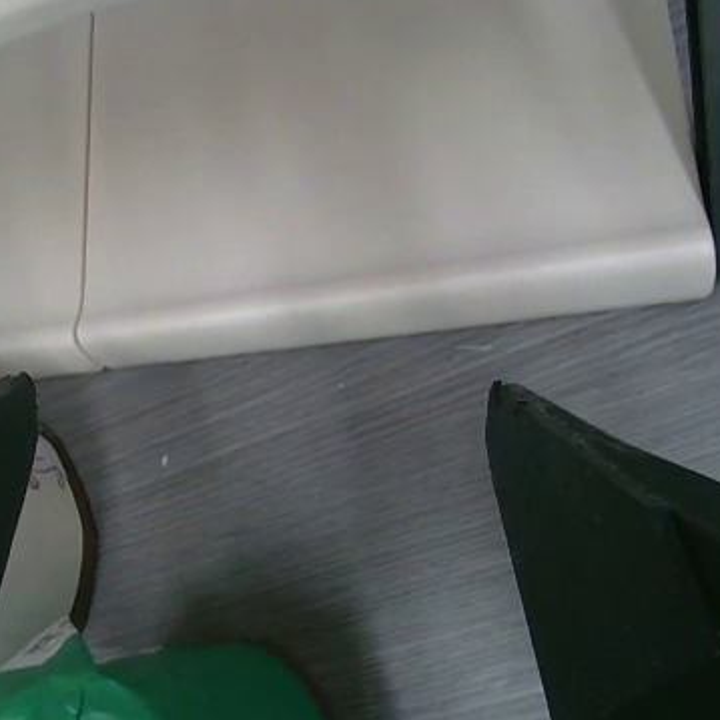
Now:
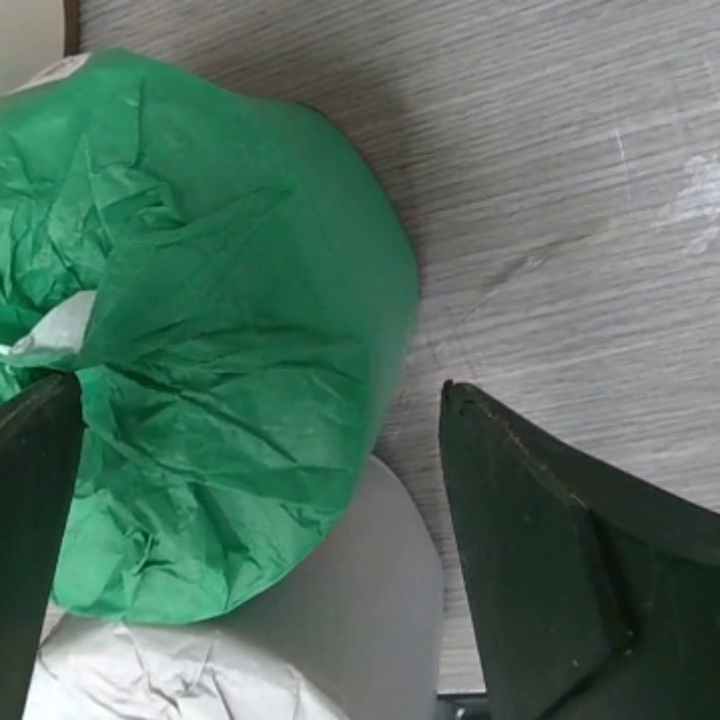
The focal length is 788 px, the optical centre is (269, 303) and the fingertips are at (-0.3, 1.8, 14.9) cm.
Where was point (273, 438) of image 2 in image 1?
out of view
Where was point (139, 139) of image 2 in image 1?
out of view
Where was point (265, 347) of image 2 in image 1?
out of view
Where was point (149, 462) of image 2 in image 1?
out of view
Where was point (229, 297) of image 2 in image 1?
out of view
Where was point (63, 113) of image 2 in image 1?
[21, 713]
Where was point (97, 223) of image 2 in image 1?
out of view
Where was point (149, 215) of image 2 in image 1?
out of view
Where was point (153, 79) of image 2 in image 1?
[91, 690]
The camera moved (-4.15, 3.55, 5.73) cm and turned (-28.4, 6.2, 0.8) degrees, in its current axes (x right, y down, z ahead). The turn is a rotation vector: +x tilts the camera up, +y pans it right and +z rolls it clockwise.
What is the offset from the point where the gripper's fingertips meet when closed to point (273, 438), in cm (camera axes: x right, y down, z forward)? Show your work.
In image 1: out of view, so can't triangulate
Depth: about 15.0 cm
Right of the camera = (x - centre x) * depth / focal length = (273 - 269) * 15.0 / 788 = 0.1 cm
Down from the camera = (y - centre y) * depth / focal length = (438 - 303) * 15.0 / 788 = 2.6 cm
Offset = (right, down, depth) - fingertips = (0.1, 2.6, 15.0) - (-0.3, 1.8, 14.9) = (0.4, 0.8, 0.1) cm
Is that point where the fingertips would close? yes
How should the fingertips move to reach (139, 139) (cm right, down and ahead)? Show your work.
In image 1: out of view, so can't triangulate
Depth: about 14.2 cm
Right of the camera = (x - centre x) * depth / focal length = (139 - 269) * 14.2 / 788 = -2.3 cm
Down from the camera = (y - centre y) * depth / focal length = (139 - 303) * 14.2 / 788 = -3.0 cm
Offset = (right, down, depth) - fingertips = (-2.3, -3.0, 14.2) - (-0.3, 1.8, 14.9) = (-2.0, -4.8, -0.7) cm
Is that point where the fingertips would close? no
